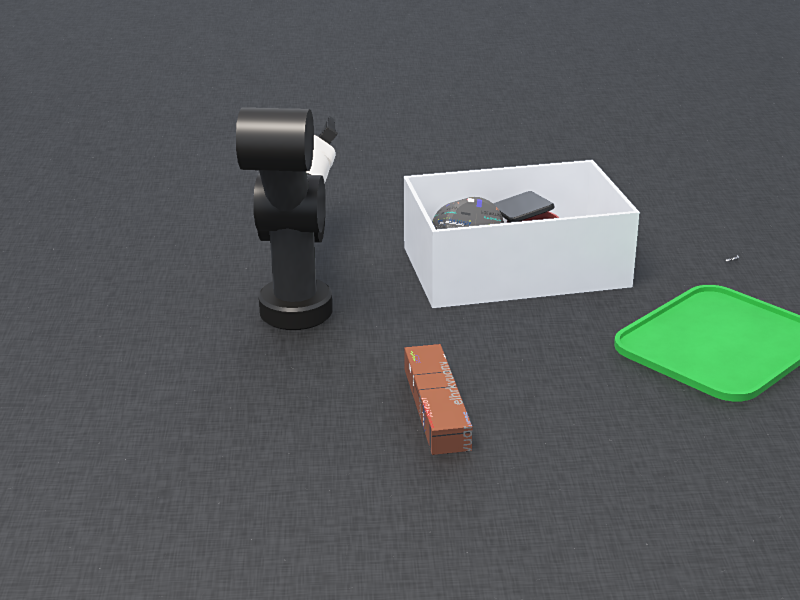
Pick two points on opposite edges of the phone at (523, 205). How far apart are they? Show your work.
True size ≈ 6.6 cm
Opposite edges: (502, 213), (544, 198)
Size in pixels = √((544 − 502)² + (213 − 198)²) = 45 px
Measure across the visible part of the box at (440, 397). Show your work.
True size ≈ 5.3 cm
Opposite edges: (416, 406), (458, 392)
Size in pixels = √((458 − 416)² + (406 − 392)²) = 44 px
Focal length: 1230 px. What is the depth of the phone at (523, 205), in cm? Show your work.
Distance = focal length × true size / size in pixels = 1230 × 6.6 / 45 = 180.4 cm
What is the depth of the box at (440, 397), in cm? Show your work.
Distance = focal length × true size / size in pixels = 1230 × 5.3 / 44 = 148.2 cm
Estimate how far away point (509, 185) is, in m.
1.91
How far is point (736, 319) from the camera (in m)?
1.71
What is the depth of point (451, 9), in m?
3.12
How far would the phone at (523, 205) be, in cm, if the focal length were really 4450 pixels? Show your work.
Distance = focal length × true size / size in pixels = 4450 × 6.6 / 45 = 652.7 cm
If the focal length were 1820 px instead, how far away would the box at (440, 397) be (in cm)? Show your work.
Distance = focal length × true size / size in pixels = 1820 × 5.3 / 44 = 219.2 cm
